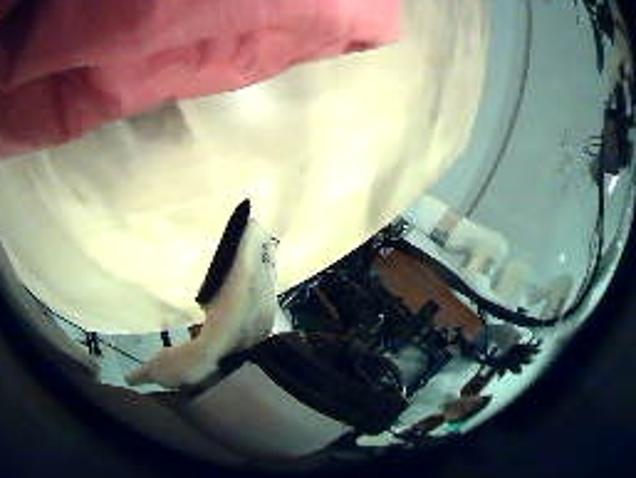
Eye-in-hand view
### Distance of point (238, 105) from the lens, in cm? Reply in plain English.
The camera is separated from point (238, 105) by 8.5 cm.

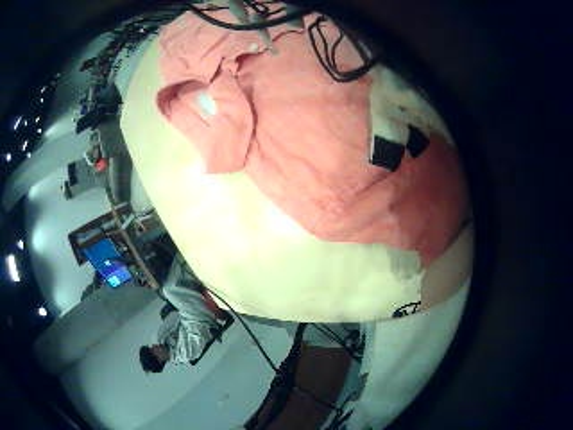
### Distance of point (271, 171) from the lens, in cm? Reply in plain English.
The camera is separated from point (271, 171) by 12.5 cm.

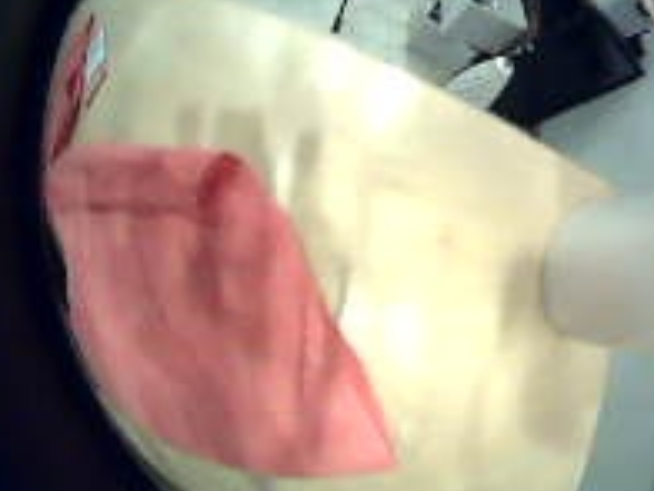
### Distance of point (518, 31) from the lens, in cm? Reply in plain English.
The camera is separated from point (518, 31) by 50.0 cm.

